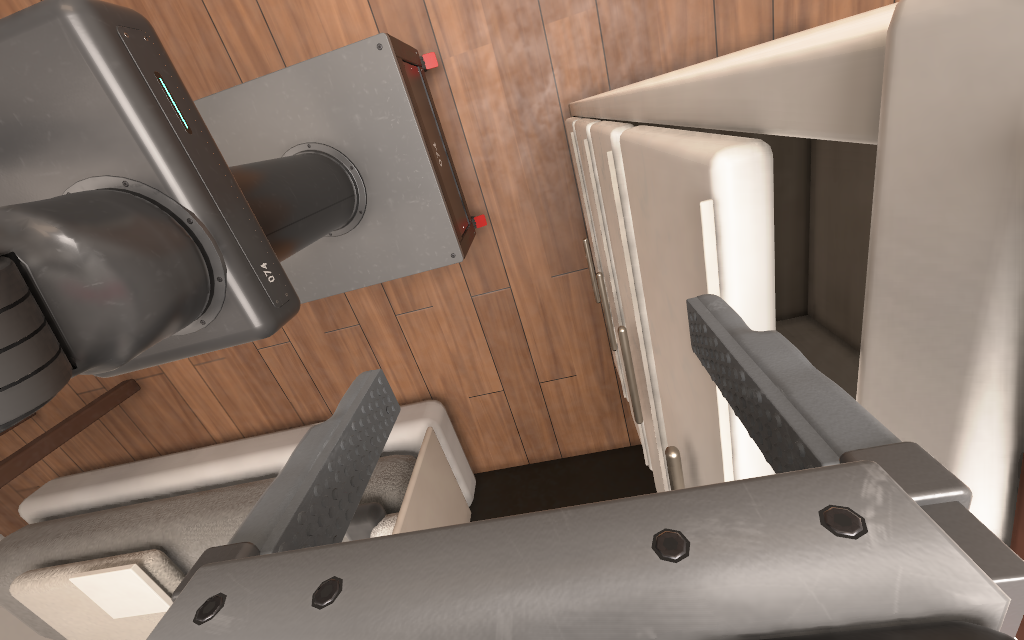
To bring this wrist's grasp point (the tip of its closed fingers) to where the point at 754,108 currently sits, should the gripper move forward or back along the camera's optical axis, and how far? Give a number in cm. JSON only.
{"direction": "forward", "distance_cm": 2.7}

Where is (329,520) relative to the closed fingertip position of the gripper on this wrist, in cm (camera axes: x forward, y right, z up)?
(-4.2, -5.5, -3.9)

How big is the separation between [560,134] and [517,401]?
880 mm

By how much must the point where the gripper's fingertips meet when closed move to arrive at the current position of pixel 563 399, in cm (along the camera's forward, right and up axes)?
(134.3, 17.5, -26.7)

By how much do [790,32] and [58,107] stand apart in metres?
1.327

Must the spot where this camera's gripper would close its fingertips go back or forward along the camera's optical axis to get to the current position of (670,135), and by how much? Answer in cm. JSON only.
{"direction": "forward", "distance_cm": 11.1}

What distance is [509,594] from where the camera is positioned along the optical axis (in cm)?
5.6

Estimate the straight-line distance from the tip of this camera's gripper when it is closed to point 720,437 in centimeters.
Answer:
16.2

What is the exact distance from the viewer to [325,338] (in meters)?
1.429

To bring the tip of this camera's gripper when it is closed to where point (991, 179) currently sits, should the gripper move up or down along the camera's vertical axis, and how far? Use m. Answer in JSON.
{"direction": "up", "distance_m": 0.041}

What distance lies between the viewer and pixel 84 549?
4.496 ft

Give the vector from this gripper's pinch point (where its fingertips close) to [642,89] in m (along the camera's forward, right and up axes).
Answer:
(0.199, 0.102, 0.206)

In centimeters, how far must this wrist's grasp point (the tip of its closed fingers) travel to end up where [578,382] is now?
134.3

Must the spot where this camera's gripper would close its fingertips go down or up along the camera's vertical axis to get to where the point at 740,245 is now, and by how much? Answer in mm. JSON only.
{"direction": "up", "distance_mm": 48}

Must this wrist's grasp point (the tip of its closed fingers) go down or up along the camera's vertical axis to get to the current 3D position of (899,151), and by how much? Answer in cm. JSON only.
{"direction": "up", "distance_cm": 5.4}

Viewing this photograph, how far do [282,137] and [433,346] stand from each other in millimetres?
752

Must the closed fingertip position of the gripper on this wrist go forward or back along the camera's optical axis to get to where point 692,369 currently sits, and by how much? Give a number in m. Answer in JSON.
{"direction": "forward", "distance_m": 0.154}

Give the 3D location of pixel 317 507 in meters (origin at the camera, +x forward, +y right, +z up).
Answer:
(0.108, -0.049, -0.048)

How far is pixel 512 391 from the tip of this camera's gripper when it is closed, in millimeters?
1359

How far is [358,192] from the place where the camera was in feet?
2.973
